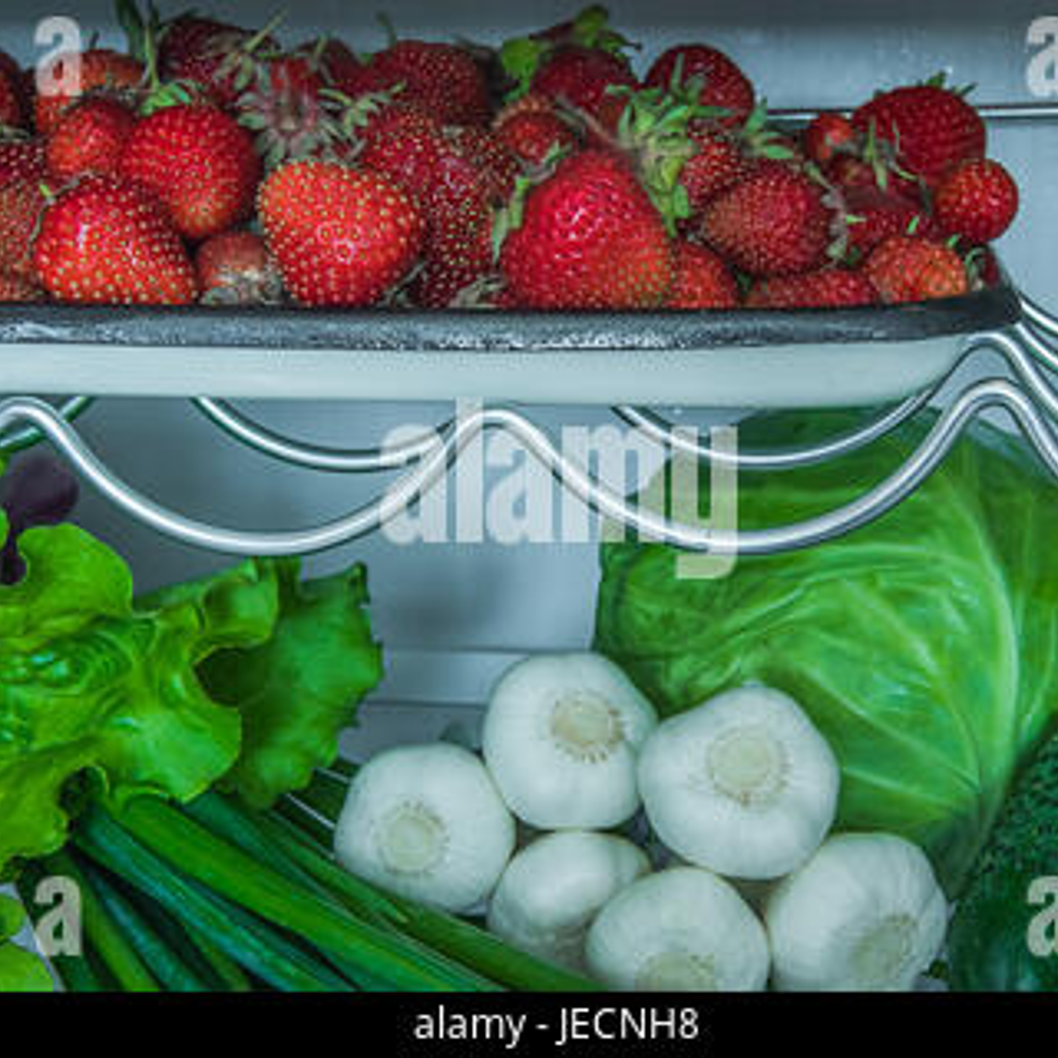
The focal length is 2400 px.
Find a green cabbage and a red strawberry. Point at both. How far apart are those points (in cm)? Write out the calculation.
Green cabbage: pixel (894, 626), depth: about 69.9 cm
Red strawberry: pixel (590, 239), depth: about 55.2 cm
Offset across the image: about 13.1 cm
Depth offset = 69.9 - 55.2 = 14.7 cm
Straight-line distance = sqrt(offset across the image^2 + depth offset^2) = sqrt(13.1^2 + 14.7^2) = 19.7 cm
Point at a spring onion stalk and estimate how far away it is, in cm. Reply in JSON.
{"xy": [279, 897], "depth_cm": 65.4}
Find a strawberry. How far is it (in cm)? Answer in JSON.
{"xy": [447, 200], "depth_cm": 58.0}
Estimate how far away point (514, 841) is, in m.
0.703
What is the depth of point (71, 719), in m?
0.680
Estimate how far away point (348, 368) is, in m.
0.542
